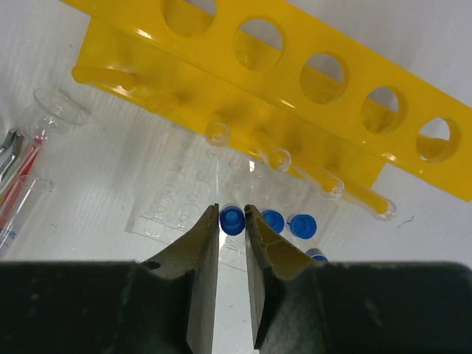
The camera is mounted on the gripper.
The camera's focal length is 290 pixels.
* **the blue cap at (302, 224) offset left or right (cm; positive means right):** +3.7
* **the blue cap at (302, 224) observed depth (cm):** 15.2
